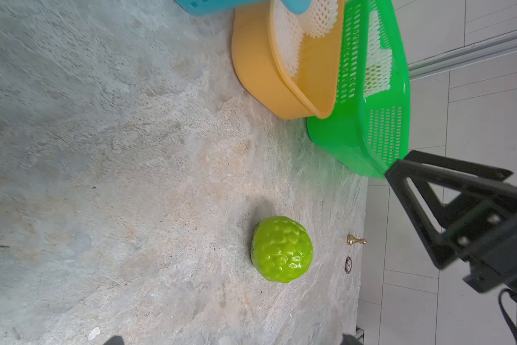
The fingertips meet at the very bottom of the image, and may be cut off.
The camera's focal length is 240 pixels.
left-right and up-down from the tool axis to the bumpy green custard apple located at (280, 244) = right by 5.0 centimeters, then down by 6.2 centimeters
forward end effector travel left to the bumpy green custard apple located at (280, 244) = 15.2 centimeters
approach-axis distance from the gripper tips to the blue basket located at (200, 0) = 18.6 centimeters
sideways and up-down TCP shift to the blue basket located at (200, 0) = left by 2.8 centimeters, then up by 14.4 centimeters
